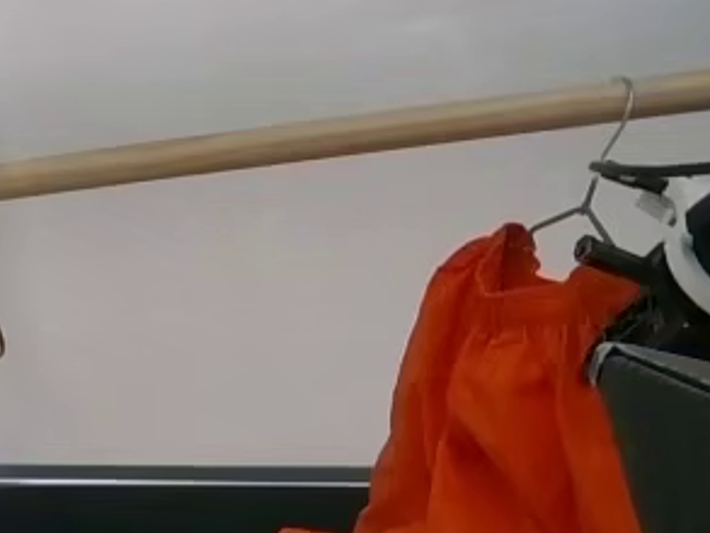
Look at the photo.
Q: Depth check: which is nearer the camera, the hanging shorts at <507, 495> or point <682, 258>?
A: point <682, 258>
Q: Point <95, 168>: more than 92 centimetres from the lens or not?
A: nope
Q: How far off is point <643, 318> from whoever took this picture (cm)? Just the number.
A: 52.1
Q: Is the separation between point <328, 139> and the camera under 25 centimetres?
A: nope
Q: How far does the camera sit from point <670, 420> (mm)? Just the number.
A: 98
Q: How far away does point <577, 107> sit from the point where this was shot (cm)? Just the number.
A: 63.2
